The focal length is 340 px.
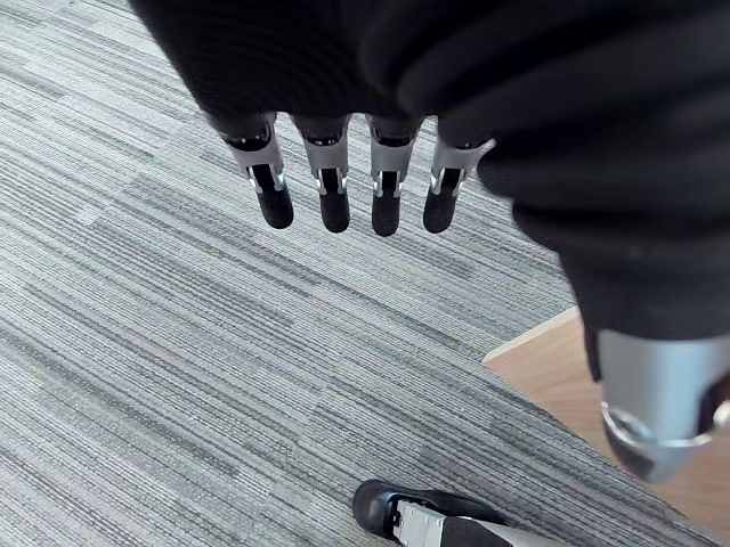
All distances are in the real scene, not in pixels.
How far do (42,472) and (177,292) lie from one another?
0.28 metres

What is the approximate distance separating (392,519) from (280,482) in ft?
0.50

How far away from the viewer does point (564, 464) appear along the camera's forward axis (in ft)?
1.55

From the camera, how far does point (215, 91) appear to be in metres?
0.07

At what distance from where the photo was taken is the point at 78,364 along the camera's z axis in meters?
0.49

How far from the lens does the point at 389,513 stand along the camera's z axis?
40.4 centimetres

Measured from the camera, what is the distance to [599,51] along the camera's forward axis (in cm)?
3.6

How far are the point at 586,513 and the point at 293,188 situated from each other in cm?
66.1

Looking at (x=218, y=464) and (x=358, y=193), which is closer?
(x=218, y=464)

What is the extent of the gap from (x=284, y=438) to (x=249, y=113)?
475 millimetres

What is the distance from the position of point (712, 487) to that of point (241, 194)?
71.8 centimetres

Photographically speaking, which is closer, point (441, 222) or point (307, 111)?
point (307, 111)

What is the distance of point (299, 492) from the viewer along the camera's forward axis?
44.5 cm

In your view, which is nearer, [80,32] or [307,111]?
[307,111]

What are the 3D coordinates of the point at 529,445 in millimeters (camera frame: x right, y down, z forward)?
(214, 224, 480)

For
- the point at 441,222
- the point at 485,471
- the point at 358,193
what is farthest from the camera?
the point at 358,193

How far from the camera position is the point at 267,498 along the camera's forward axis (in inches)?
17.37

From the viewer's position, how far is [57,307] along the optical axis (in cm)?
51.7

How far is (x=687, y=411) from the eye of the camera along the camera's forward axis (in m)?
0.07

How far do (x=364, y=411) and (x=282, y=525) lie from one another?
0.17 meters

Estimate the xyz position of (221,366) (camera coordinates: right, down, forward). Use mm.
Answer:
(-220, 119, 497)

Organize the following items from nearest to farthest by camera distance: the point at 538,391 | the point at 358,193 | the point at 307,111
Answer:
the point at 307,111 → the point at 538,391 → the point at 358,193

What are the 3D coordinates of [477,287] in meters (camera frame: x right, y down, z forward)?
(0.168, 0.007, 0.568)
